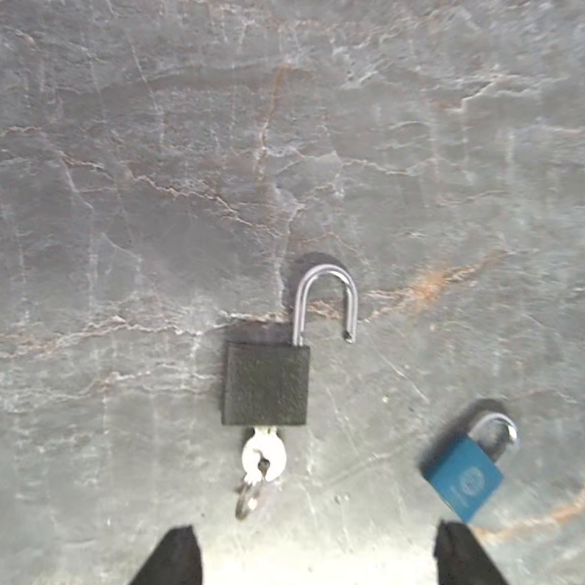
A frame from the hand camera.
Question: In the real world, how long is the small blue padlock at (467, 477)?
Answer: 45 mm.

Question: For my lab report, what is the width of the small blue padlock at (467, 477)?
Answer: 25 mm.

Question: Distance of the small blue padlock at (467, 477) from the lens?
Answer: 197 mm.

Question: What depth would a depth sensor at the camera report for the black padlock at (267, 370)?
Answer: 183 mm.

